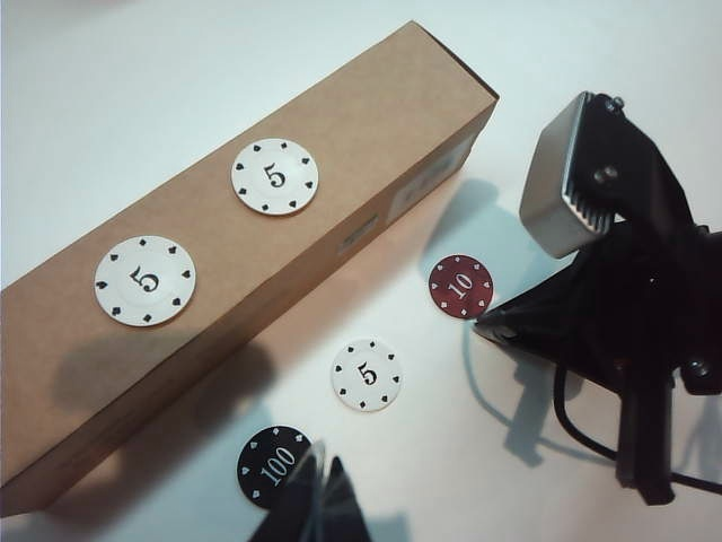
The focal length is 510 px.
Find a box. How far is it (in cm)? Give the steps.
Location: (389, 124)
Endpoints: (155, 189), (266, 325)
Size in pixels = √((266 − 155)² + (325 − 189)²) = 176 px
Real size ≈ 8.5 cm
Depth = focal length × real size ÷ size in pixels = 510 × 8.5 ÷ 176 = 24.6 cm
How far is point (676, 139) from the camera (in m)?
0.359
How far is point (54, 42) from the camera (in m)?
0.314
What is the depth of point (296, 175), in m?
0.233
